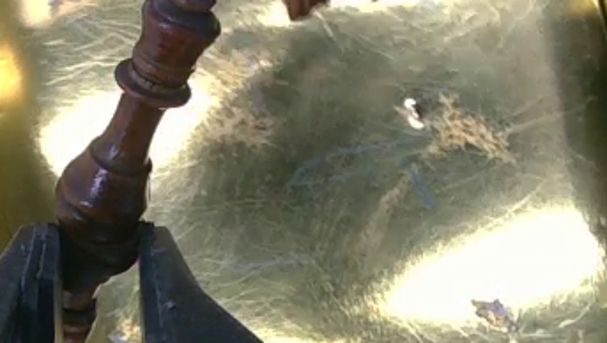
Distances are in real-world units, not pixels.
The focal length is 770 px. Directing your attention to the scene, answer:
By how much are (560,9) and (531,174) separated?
4.2 centimetres

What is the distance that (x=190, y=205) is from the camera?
219 millimetres

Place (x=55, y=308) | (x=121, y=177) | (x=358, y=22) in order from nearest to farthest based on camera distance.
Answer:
(x=55, y=308) < (x=121, y=177) < (x=358, y=22)

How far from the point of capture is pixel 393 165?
215 mm

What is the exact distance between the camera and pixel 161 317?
95 mm

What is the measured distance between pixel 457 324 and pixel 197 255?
0.07 metres

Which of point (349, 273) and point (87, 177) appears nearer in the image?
point (87, 177)

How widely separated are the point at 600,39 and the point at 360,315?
0.09 meters

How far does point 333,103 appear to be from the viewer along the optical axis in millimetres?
214

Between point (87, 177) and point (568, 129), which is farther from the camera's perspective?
point (568, 129)

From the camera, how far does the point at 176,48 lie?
11.9 cm

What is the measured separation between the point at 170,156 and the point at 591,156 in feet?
0.35

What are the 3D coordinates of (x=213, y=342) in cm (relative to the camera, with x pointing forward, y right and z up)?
(8.8, -1.0, -1.9)

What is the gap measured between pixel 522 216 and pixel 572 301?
0.03 m

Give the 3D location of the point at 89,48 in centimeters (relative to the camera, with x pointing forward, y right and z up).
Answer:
(21.4, -6.1, 3.5)

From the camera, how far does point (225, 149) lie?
0.711ft

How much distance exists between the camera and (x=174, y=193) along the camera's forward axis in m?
0.22

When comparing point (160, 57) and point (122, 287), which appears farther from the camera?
point (122, 287)

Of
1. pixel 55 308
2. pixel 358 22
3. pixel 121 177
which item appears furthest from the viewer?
pixel 358 22

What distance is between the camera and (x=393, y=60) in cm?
21.1

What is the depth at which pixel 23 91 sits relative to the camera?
21.6cm

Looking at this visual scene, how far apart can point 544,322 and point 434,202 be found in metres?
0.04

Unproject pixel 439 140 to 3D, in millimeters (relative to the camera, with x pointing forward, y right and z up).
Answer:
(214, 34, 8)
